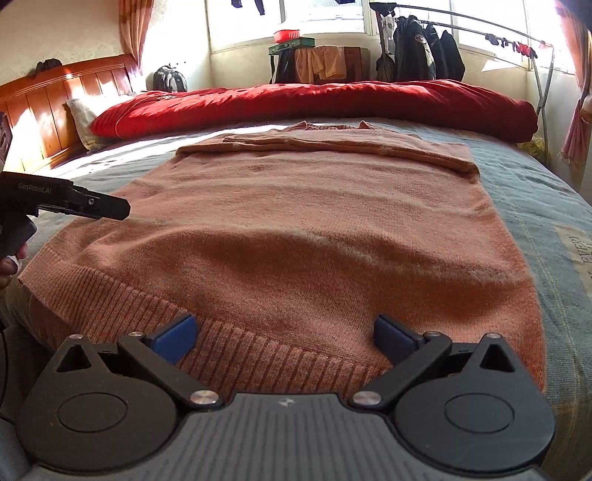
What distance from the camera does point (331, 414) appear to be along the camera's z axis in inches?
1.99

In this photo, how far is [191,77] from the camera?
6.655 feet

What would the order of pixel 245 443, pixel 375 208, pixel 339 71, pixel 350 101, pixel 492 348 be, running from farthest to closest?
pixel 339 71
pixel 350 101
pixel 375 208
pixel 492 348
pixel 245 443

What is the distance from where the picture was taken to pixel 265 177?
1.001 feet

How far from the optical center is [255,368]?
5.05 inches

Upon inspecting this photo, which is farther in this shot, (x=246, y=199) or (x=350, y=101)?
(x=350, y=101)

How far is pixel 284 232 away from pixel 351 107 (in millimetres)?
678

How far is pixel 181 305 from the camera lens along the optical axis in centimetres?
15.8

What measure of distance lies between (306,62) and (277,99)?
121.4 centimetres

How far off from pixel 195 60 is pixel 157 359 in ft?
9.30

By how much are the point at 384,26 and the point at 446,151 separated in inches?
74.78

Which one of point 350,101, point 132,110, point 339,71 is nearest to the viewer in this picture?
point 350,101

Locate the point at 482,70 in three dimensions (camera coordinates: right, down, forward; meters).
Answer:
(1.742, -1.642, 1.561)

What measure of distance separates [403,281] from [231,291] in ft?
0.34

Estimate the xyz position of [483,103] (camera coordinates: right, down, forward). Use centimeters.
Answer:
(59.6, -45.6, 58.0)

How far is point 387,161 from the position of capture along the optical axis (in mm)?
312

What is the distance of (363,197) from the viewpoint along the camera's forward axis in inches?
9.41

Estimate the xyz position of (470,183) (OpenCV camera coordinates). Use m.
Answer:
(0.216, -0.083, 0.265)

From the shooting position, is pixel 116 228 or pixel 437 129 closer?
pixel 116 228

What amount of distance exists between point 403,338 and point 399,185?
7.93 inches

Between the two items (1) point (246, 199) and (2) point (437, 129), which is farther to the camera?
(2) point (437, 129)

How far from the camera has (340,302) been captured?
15.3cm

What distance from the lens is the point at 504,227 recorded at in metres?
0.18
